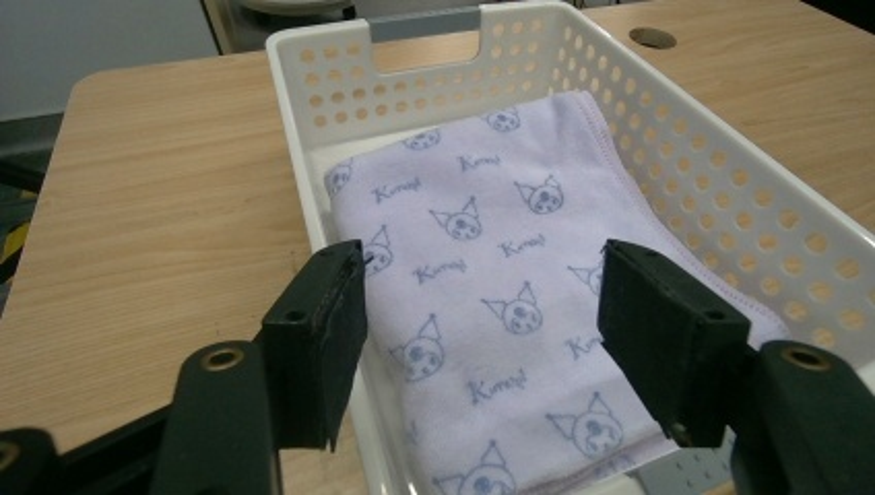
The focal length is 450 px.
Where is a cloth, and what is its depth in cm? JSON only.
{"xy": [483, 207], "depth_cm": 24.8}
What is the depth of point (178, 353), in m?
0.225
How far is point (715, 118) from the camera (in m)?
0.229
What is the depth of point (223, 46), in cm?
124.4
